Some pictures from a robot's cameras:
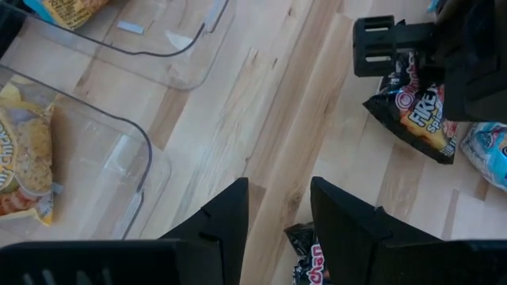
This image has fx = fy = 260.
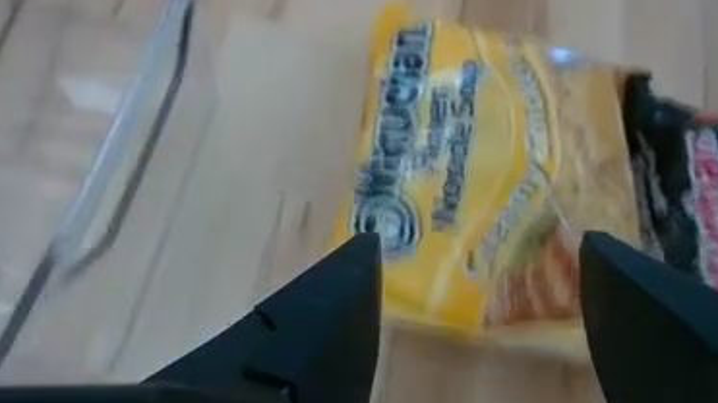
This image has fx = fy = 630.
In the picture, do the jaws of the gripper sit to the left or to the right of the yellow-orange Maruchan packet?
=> Left
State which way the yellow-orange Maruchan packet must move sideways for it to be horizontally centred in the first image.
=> Right
